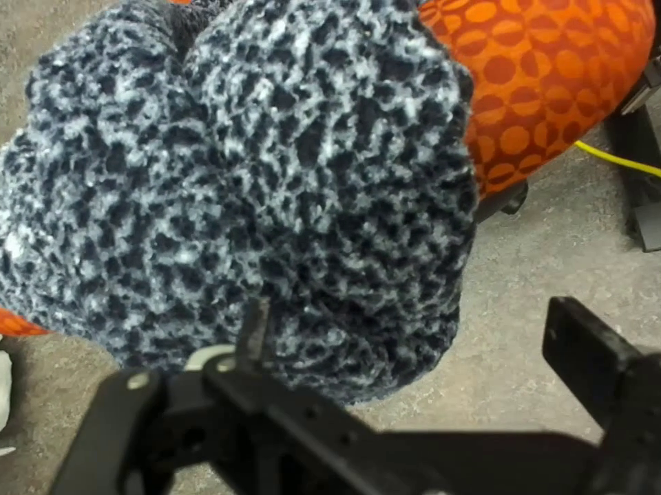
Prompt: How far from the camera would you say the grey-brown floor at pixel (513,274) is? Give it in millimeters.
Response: Maybe 1143 millimeters.

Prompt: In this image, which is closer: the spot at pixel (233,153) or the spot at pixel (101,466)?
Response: The spot at pixel (101,466) is the nearer one.

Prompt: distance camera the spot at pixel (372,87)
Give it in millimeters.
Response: Roughly 187 millimeters.

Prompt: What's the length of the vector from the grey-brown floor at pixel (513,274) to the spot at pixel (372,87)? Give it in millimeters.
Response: It's about 1040 millimeters.

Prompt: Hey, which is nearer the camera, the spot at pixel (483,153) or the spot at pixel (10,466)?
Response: It's the spot at pixel (483,153).

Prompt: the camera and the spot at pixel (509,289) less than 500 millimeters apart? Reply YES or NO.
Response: NO

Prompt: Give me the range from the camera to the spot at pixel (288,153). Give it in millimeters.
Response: About 197 millimeters from the camera.

